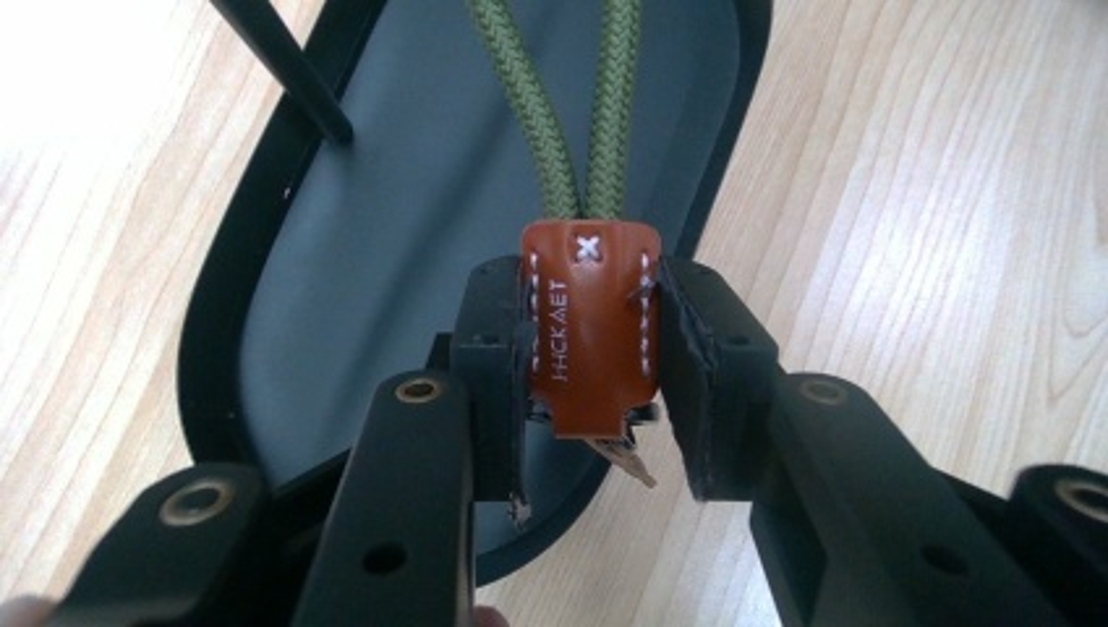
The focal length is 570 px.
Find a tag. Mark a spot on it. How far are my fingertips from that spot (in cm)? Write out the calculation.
Where the fingertips would meet: at (579, 289), depth ≈ 10.8 cm
Tag: at (589, 257), depth ≈ 9.7 cm
Forward = object depth - fingertip depth = 9.7 - 10.8 = -1.1 cm
Right of the fingertips ≈ 0.1 cm
Down from the fingertips ≈ -0.5 cm
Total distance = sqrt(forward^2 + right^2 + down^2) = sqrt((-1.1)^2 + 0.1^2 + (-0.5)^2) = 1.2 cm
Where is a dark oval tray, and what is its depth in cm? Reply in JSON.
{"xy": [364, 223], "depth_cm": 22.5}
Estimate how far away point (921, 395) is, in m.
0.228
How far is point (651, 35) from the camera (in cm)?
23.5
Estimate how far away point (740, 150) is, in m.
0.233
